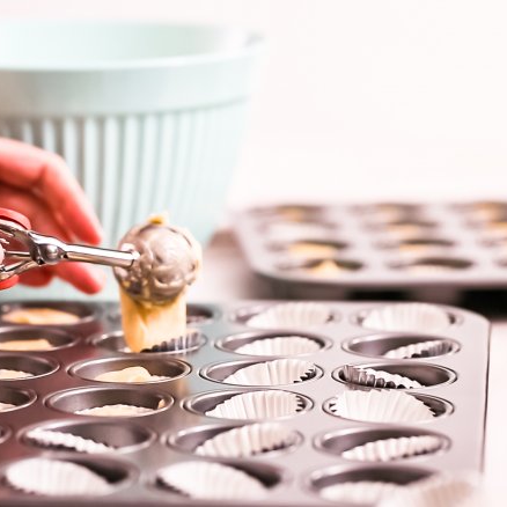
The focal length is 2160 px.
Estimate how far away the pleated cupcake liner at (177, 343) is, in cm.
102.7
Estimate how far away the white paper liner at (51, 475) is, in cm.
85.6
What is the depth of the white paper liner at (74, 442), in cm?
90.1
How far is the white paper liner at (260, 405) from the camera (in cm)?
94.2
